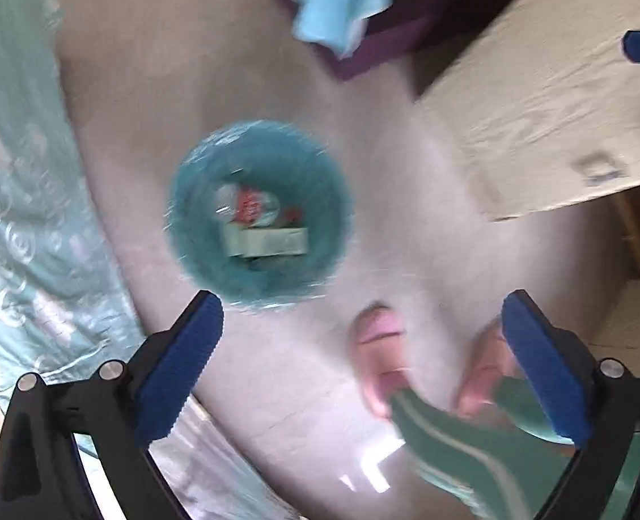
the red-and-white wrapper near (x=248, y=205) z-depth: 21.7 in
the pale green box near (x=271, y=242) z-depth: 23.6 in
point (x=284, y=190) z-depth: 24.0 in
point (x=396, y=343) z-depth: 27.1 in
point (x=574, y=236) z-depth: 32.7 in
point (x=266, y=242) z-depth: 23.4 in
